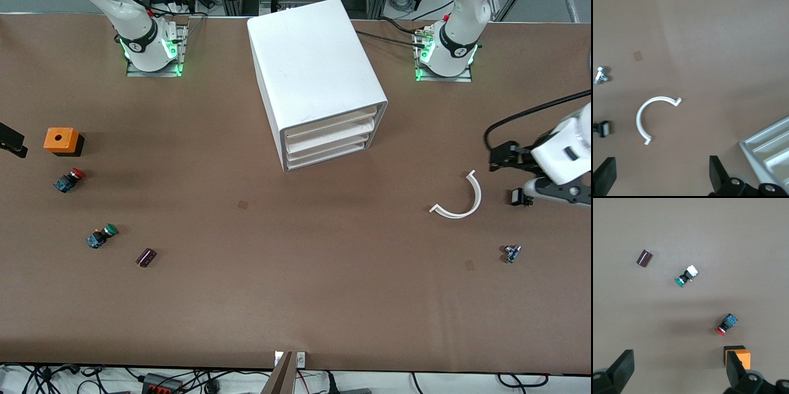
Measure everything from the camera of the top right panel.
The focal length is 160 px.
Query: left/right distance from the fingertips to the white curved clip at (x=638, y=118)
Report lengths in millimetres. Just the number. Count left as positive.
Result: +106
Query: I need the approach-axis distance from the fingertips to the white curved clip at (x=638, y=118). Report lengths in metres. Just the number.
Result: 0.364
